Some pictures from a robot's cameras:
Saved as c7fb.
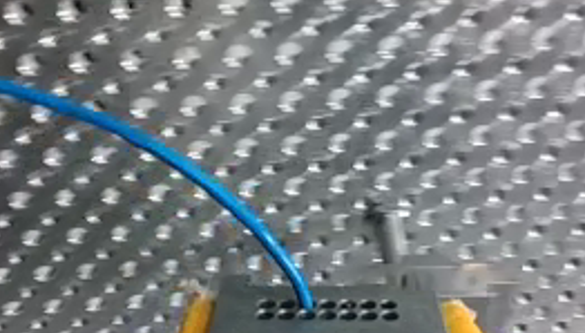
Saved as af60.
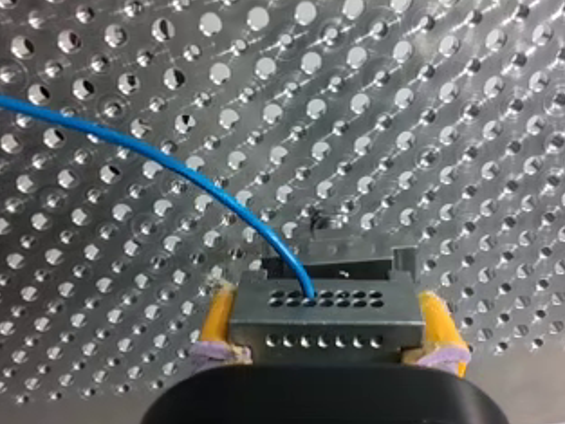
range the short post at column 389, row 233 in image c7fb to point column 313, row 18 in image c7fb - 3.8 inches
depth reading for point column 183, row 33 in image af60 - 9.3 inches
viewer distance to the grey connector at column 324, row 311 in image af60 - 4.9 inches
